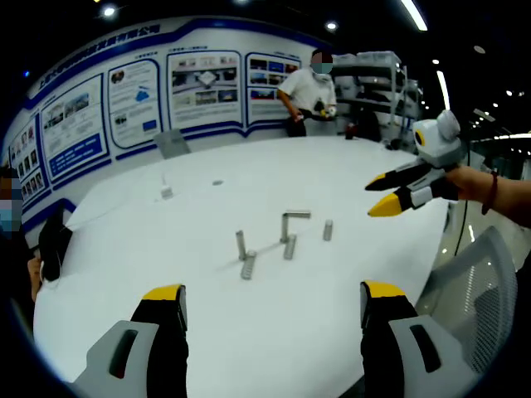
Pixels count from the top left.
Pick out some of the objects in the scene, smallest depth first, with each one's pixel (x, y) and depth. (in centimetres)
metal cylinder: [246, 272], 25.8 cm
metal cylinder: [240, 237], 25.8 cm
metal cylinder: [289, 249], 29.6 cm
metal cylinder: [284, 221], 29.8 cm
metal cylinder: [328, 230], 33.6 cm
gray mesh chair: [171, 143], 128.5 cm
white storage bin: [348, 89], 205.0 cm

